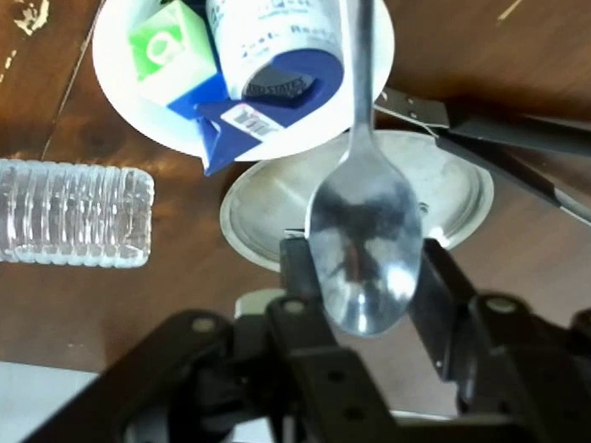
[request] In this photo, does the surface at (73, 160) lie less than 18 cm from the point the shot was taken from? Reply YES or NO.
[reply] NO
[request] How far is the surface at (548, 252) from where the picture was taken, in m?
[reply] 0.525 m
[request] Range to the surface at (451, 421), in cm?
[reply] 9.8 cm
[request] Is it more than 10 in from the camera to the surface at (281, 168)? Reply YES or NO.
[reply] YES
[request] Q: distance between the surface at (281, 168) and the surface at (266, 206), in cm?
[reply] 4.6 cm
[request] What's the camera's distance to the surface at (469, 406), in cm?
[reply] 12.7 cm
